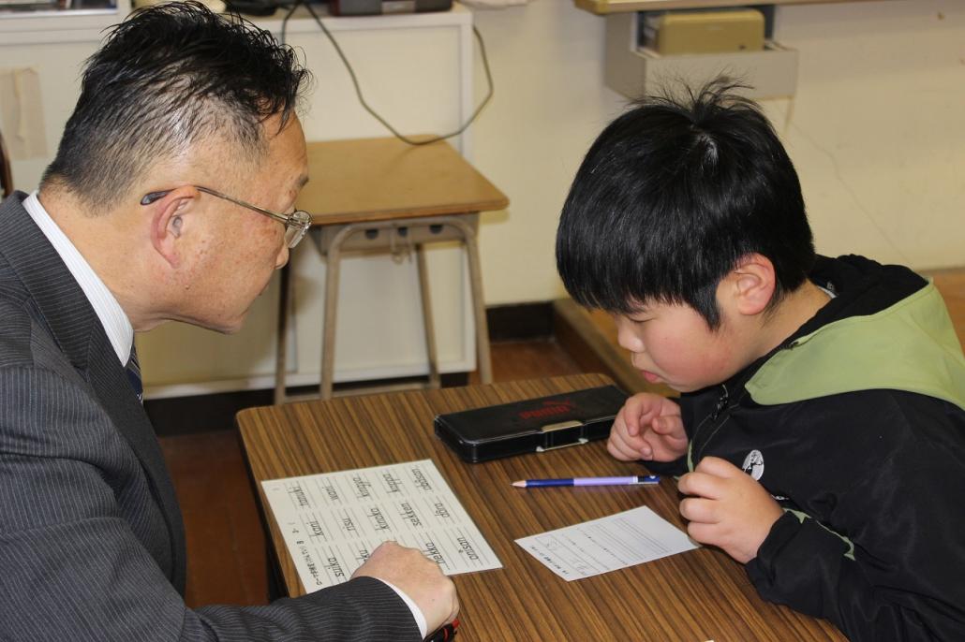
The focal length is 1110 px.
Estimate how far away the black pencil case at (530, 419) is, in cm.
147.6
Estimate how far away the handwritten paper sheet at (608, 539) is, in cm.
123.8
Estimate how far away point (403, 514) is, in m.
1.29
